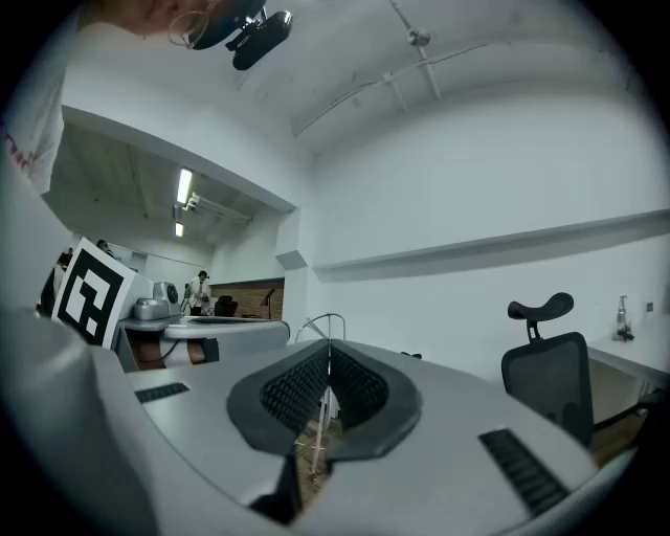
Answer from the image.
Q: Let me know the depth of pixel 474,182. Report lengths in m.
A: 0.79
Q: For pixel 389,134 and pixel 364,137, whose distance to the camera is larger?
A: pixel 364,137
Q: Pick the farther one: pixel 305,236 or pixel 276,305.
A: pixel 276,305
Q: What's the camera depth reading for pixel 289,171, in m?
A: 1.66
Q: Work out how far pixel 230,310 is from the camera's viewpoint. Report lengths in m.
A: 2.60
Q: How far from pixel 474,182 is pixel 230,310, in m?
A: 3.71
